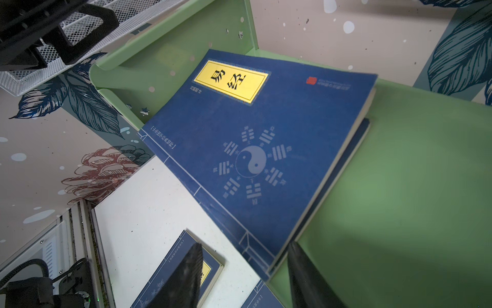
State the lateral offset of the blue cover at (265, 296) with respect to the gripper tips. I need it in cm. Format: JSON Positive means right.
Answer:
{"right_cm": 3.9}
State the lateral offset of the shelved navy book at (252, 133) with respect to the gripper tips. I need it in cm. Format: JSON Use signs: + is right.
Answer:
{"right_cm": 0.7}
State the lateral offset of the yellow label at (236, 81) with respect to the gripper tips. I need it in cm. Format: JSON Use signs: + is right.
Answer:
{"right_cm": -0.6}
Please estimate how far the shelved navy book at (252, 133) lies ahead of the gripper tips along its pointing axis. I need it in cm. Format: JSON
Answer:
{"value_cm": 6.7}
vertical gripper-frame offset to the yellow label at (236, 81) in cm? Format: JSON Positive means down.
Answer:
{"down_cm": -6.8}
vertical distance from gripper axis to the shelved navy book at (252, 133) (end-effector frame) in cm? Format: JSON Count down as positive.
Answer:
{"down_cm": -3.8}
